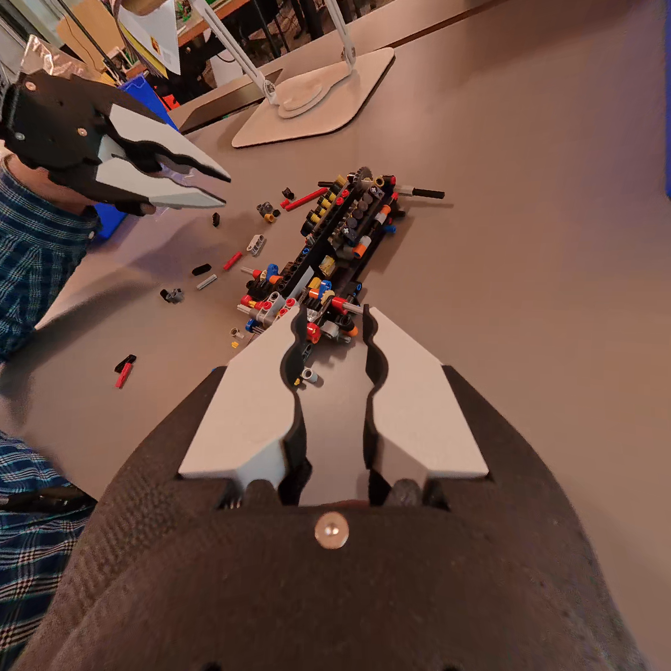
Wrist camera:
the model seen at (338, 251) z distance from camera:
218 millimeters.
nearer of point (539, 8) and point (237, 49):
Point (539, 8).
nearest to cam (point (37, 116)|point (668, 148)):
Point (668, 148).
